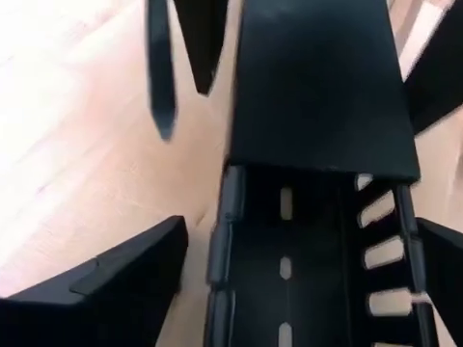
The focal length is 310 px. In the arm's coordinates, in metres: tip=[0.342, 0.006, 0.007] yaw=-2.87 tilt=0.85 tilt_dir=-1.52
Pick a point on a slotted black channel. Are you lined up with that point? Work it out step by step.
Slotted black channel: pixel (313, 240)
Where the gripper would land if lowered vertically: (300, 231)
Error right in the picture ≈ 0.005 m
Error up in the picture ≈ -0.002 m
Picture right, in the arm's axes = (cos(yaw), sin(yaw)) = (cos(-2.87), sin(-2.87)) = (-0.963, -0.268)
Picture up, in the arm's axes = (-sin(yaw), cos(yaw)) = (0.268, -0.963)
Move = error right * picture right + error up * picture up = 0.005 * (-0.963, -0.268) + (-0.002) * (0.268, -0.963) = (-0.005, 0.001) m
New position = tip + move = (0.342, 0.006) + (-0.005, 0.001) = (0.337, 0.007) m
Distance to move = sqrt((-0.005)^2 + 0.001^2) = 0.005 m
Lined up (within 0.02 m)? 0.005 < 0.02, so yes
